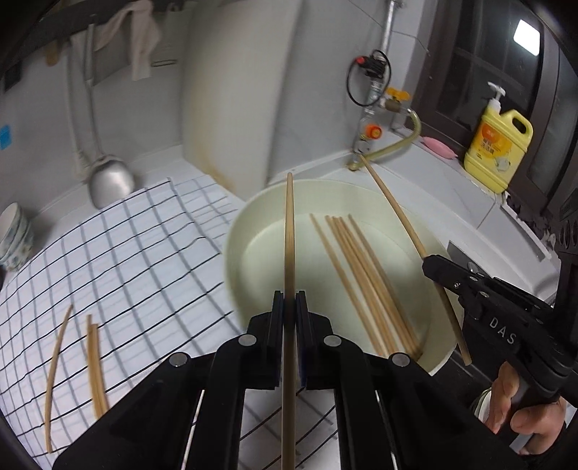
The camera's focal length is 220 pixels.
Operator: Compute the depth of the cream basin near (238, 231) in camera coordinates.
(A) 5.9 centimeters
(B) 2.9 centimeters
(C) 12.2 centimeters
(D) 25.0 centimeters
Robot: (D) 25.0 centimeters
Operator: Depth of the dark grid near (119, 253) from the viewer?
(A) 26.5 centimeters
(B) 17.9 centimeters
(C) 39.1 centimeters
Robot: (A) 26.5 centimeters
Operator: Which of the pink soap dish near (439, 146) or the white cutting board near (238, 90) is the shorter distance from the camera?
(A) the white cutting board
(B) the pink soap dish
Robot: (A) the white cutting board
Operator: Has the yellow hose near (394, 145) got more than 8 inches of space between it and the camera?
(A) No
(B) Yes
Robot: (B) Yes
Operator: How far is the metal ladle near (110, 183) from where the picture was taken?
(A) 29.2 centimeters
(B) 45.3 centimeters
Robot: (A) 29.2 centimeters
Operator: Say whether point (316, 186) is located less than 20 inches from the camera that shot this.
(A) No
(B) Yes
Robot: (B) Yes
